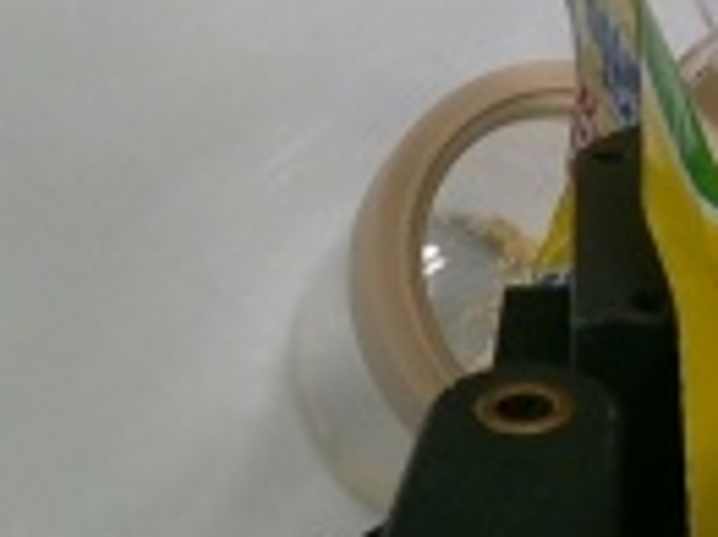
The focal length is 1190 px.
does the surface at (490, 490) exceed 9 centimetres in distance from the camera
nope

